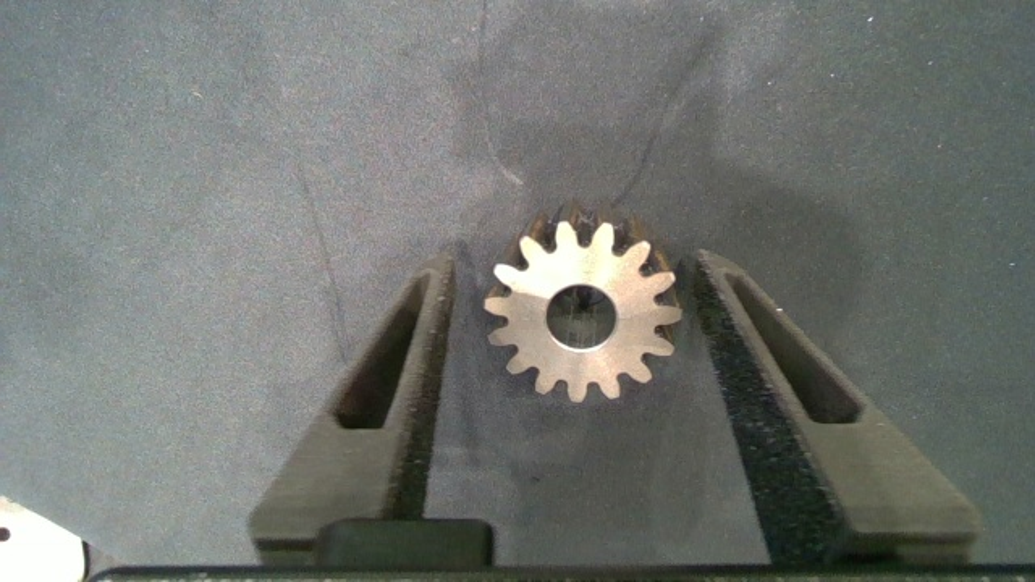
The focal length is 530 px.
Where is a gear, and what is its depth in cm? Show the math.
Pixel: (587, 316)
Endpoints: (514, 253), (643, 360)
Apparent span = sqrt((643 - 514)^2 + (360 - 253)^2) = 168 px
True span ≈ 3.6 cm
Depth = focal length * true span / apparent span = 530 * 3.6 / 168 = 11.4 cm
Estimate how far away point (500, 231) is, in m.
0.132
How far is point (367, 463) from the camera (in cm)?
7.1
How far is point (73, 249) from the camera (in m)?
0.151
